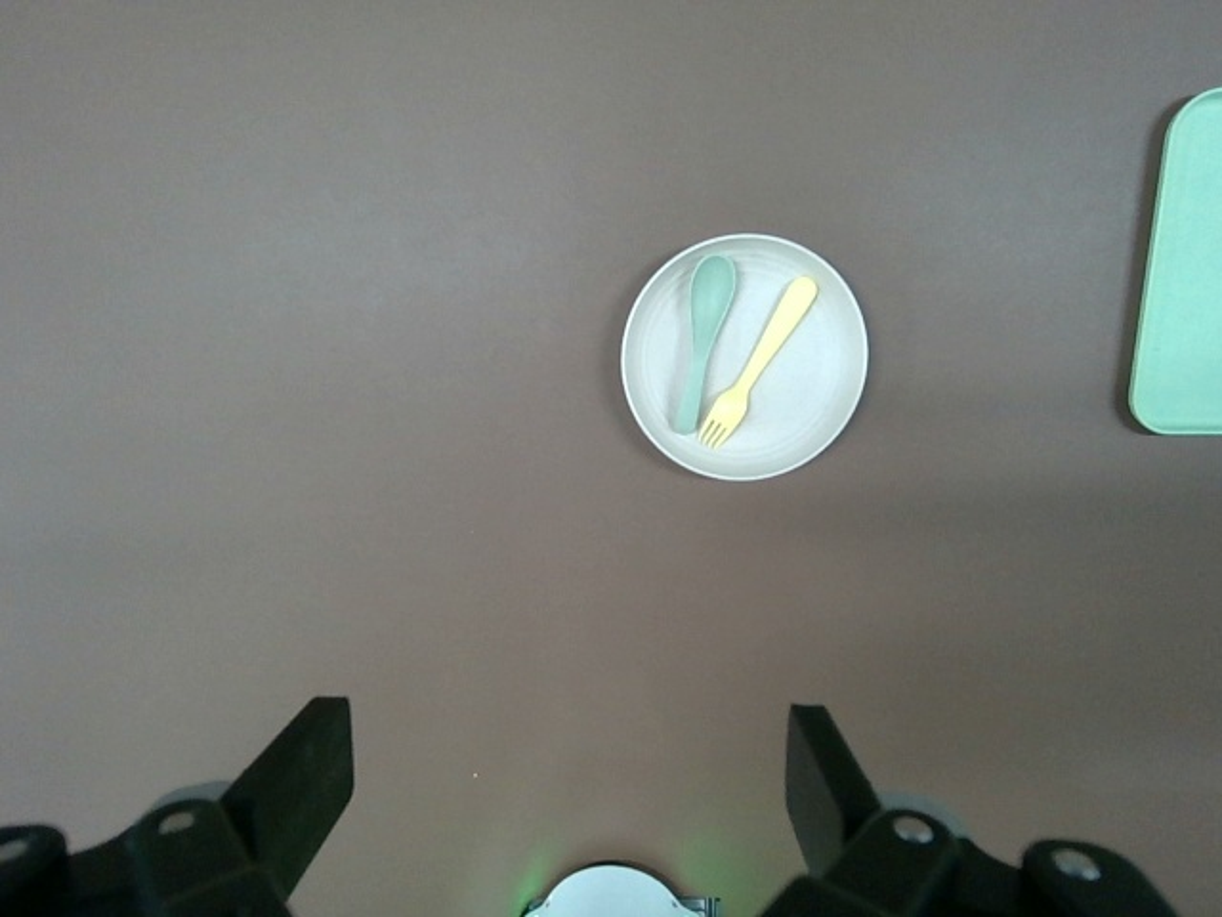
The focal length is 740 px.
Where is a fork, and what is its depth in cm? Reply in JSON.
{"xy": [728, 411], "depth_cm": 62.2}
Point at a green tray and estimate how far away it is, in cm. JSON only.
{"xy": [1177, 362], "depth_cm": 60.3}
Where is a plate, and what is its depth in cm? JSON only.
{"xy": [804, 400], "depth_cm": 62.4}
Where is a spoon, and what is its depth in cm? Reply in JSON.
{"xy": [715, 276], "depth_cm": 59.5}
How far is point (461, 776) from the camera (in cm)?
71.2
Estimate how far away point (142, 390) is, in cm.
65.0
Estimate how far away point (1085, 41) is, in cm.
56.4
